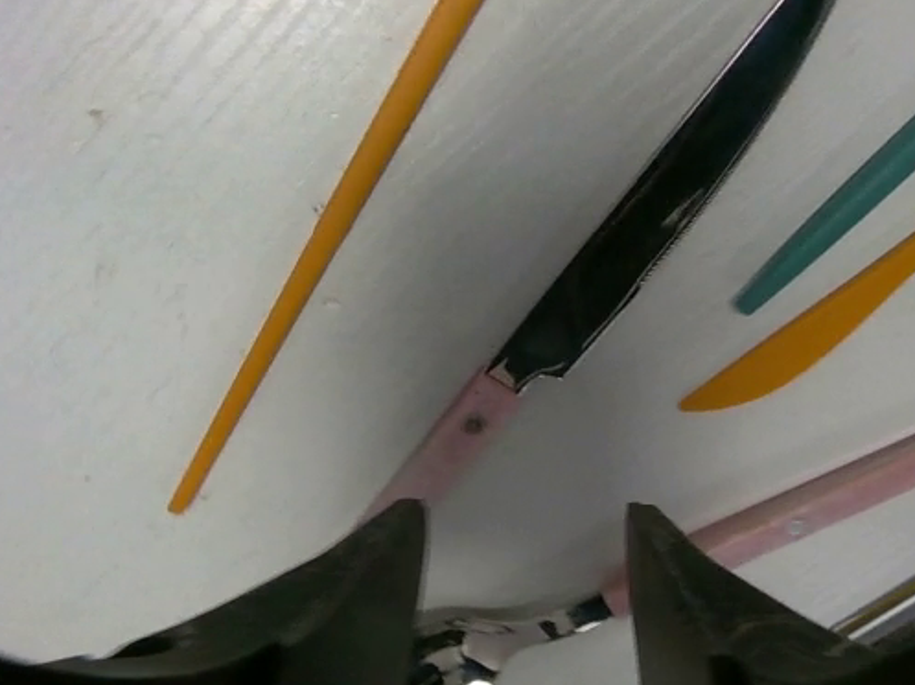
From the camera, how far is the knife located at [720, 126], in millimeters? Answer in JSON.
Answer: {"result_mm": 152}
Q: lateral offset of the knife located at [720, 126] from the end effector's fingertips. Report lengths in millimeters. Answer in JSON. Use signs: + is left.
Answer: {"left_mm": -41}
